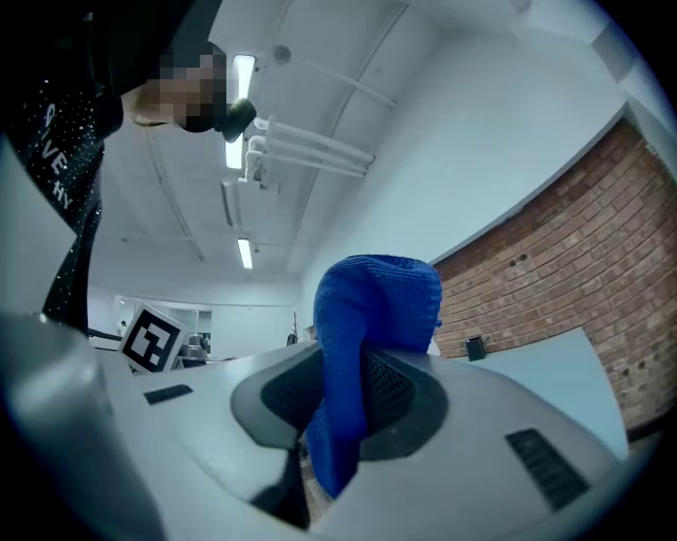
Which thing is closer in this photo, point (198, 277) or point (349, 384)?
point (349, 384)

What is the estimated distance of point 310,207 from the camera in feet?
8.877

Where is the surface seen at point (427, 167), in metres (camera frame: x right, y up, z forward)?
(0.678, 0.756, 1.035)

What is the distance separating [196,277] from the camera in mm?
3681

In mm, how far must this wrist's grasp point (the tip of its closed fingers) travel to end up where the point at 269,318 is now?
4716

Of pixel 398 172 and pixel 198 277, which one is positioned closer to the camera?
pixel 398 172

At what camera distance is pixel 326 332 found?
9.2 centimetres

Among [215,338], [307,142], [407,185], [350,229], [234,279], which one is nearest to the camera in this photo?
[407,185]

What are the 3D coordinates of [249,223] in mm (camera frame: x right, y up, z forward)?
(-1482, 674, 2349)

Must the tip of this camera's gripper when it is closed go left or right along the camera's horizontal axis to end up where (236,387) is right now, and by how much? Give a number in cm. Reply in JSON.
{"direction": "left", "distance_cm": 3.3}

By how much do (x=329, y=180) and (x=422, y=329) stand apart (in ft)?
8.371

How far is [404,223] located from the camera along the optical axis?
1.265 metres

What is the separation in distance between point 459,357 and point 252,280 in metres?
4.884

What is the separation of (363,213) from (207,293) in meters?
4.599

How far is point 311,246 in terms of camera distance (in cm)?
373.5

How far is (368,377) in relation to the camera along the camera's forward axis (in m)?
0.089

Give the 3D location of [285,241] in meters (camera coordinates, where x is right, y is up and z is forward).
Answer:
(-1.291, 0.548, 3.597)

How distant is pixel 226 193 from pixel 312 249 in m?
2.295

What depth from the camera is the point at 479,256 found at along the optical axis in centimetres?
82.2

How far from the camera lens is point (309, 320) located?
3.849 metres

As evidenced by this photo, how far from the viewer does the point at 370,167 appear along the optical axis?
1752 millimetres

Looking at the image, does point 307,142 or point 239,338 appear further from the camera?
point 239,338

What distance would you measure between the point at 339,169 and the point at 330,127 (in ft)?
1.872

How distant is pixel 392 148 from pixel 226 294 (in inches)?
195.11

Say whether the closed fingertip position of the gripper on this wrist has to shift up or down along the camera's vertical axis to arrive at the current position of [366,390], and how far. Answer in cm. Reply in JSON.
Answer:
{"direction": "down", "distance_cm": 3.0}

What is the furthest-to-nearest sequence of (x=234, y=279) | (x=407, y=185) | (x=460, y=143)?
1. (x=234, y=279)
2. (x=407, y=185)
3. (x=460, y=143)

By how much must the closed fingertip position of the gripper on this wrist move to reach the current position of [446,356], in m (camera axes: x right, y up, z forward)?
(0.780, -0.614, 0.832)
